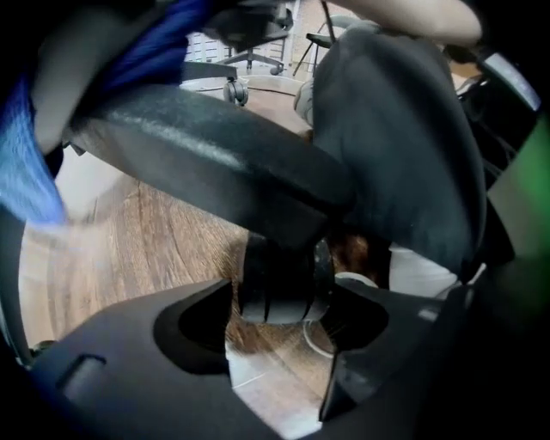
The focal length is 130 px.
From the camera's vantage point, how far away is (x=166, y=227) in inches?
4.58

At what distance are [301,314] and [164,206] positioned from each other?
173mm

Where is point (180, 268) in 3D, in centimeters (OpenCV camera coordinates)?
(-9.0, 5.0, 10.3)

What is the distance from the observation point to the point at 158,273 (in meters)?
0.10

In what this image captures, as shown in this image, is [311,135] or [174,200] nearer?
[174,200]

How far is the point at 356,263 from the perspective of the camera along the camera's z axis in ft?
0.42

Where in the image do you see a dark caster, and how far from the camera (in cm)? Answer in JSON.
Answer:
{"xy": [283, 279], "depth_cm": 6.5}

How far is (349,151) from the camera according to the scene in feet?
0.36

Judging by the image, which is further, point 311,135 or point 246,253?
point 311,135

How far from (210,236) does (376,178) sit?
0.533 feet

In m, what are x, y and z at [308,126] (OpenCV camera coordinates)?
(0.073, -0.191, 0.242)

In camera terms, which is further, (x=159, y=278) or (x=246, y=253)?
(x=159, y=278)

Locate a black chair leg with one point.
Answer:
[198, 150]

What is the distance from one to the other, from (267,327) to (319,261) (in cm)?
8.4

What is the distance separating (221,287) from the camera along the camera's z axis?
0.217ft

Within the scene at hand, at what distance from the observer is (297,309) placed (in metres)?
0.07

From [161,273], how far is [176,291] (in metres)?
0.08

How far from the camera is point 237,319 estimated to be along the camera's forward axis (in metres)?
0.09

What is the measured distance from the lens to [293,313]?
0.07 metres
